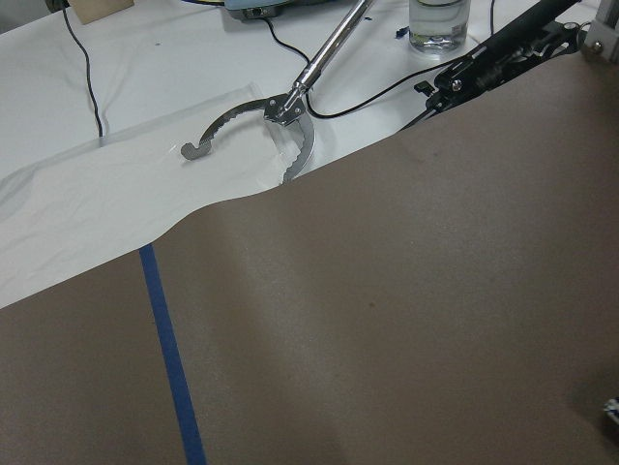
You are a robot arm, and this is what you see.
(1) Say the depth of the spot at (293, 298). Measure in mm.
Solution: 278 millimetres
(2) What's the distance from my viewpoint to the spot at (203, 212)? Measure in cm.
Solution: 32.4 centimetres
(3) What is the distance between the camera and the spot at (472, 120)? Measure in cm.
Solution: 33.4 centimetres
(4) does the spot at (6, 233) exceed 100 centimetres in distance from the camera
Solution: no
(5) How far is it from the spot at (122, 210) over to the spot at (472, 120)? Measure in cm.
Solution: 36.5 centimetres
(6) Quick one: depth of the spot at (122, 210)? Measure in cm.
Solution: 49.1 centimetres
